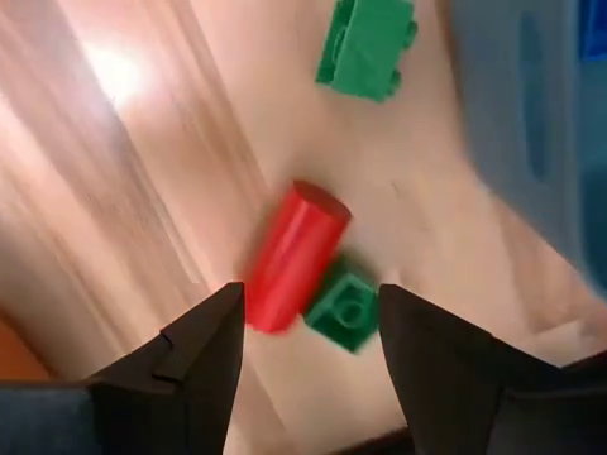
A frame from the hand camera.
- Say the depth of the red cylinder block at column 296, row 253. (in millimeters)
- Somewhere near 161 mm.
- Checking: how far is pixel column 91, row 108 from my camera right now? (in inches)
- The camera is 5.9 in from pixel column 91, row 108.
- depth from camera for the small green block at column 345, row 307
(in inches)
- 7.3 in or so.
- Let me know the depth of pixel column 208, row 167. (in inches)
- Roughly 6.6 in from the viewpoint.
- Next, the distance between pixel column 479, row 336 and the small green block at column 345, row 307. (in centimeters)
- Estimated: 11.1 cm.
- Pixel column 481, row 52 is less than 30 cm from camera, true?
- yep
